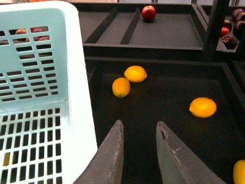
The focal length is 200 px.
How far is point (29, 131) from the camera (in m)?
0.34
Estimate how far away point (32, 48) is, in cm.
30.3
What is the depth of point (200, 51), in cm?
88.1
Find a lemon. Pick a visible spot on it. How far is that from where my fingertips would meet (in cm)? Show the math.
Where the fingertips would meet: at (138, 128), depth ≈ 10.0 cm
Lemon: at (202, 107), depth ≈ 64.9 cm
Forward = object depth - fingertip depth = 64.9 - 10.0 = 54.9 cm
Right of the fingertips ≈ 25.4 cm
Down from the fingertips ≈ 5.5 cm
Straight-line distance = sqrt(forward^2 + right^2 + down^2) = sqrt(54.9^2 + 25.4^2 + 5.5^2) = 60.7 cm
